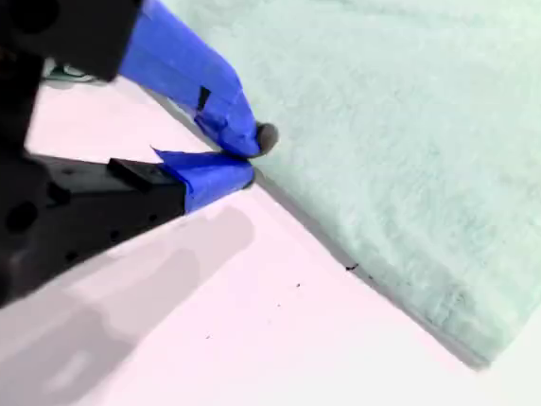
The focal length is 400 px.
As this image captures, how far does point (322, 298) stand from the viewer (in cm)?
13.7

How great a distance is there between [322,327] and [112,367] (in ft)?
0.22

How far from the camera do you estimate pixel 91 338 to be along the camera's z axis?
141 mm

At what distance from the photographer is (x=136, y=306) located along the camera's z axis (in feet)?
0.47

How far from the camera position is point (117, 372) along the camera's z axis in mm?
133

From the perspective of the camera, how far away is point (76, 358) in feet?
0.45

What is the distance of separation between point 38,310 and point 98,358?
31 millimetres

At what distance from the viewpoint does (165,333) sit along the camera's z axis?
13.8 cm

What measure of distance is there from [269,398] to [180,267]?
0.183 feet

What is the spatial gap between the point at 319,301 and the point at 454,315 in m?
0.04

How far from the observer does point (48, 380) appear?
0.441 ft

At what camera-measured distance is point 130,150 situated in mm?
182

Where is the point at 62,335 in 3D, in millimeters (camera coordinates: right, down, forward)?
(-67, 47, 142)

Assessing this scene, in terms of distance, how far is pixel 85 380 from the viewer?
0.436ft

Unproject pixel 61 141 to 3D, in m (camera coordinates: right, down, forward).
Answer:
(-0.092, -0.031, 0.190)

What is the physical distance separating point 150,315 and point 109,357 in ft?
0.06

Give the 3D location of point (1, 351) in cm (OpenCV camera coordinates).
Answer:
(-8.5, 5.2, 14.2)

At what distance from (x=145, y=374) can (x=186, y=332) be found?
0.054ft
